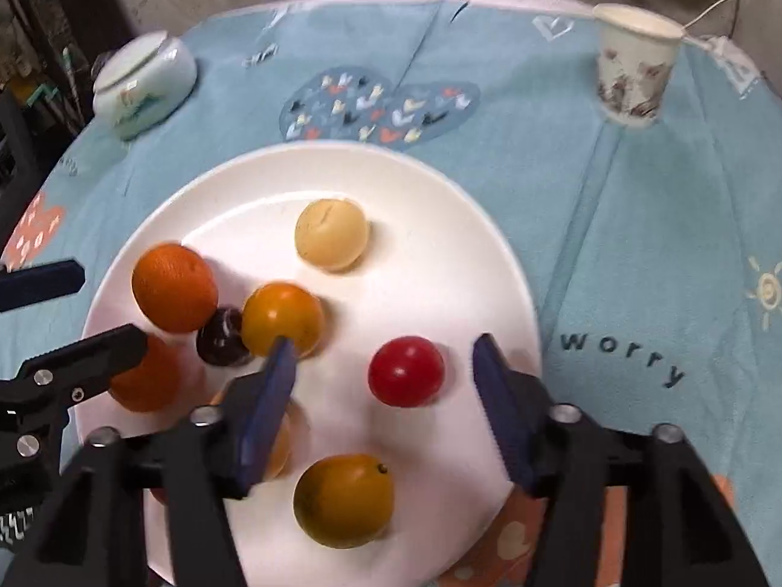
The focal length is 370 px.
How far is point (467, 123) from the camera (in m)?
0.251
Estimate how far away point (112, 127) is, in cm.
32.1
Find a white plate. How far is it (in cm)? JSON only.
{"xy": [452, 229], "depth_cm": 17.8}
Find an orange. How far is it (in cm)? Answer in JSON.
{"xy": [175, 288], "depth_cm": 15.3}
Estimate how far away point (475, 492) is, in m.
0.114
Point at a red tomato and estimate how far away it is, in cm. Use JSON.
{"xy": [407, 371], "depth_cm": 13.8}
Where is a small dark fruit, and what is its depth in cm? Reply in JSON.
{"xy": [222, 336], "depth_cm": 16.5}
